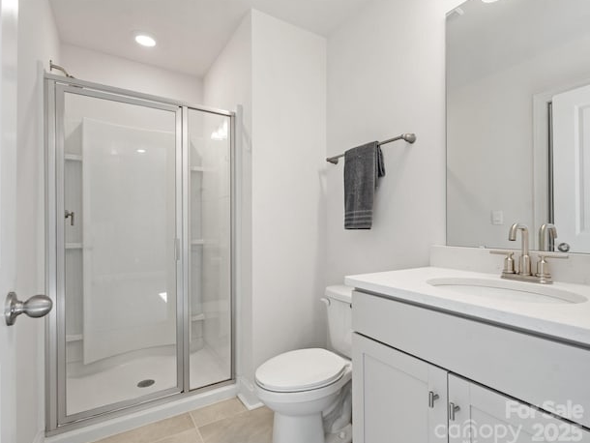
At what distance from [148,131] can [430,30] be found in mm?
1630

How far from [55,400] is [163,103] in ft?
5.63

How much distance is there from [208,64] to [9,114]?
7.54ft

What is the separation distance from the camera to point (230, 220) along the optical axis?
2.09 meters

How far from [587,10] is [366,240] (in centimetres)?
128

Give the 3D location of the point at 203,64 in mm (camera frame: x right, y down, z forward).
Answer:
(-772, -1328, 2637)

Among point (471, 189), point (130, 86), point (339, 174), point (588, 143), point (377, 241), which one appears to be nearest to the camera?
point (588, 143)

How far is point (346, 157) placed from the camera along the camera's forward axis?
1869mm

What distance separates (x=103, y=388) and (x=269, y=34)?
2.32m

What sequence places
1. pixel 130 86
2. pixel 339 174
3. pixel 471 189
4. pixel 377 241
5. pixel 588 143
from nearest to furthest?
pixel 588 143 → pixel 471 189 → pixel 377 241 → pixel 339 174 → pixel 130 86

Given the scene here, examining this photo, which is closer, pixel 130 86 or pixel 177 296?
pixel 177 296

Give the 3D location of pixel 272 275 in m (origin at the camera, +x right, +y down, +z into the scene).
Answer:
(-0.14, 0.34, 1.96)

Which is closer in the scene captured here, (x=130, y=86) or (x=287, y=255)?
(x=287, y=255)

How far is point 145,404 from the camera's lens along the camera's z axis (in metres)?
1.77

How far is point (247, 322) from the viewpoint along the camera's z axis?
1945 mm

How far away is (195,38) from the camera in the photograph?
2.25 m

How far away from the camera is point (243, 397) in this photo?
1927 mm

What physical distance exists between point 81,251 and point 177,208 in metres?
0.55

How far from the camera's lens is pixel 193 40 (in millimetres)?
2274

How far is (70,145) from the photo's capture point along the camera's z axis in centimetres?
166

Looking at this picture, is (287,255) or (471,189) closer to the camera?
(471,189)

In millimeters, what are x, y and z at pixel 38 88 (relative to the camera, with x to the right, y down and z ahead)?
(-1264, -654, 1538)

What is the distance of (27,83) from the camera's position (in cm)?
137
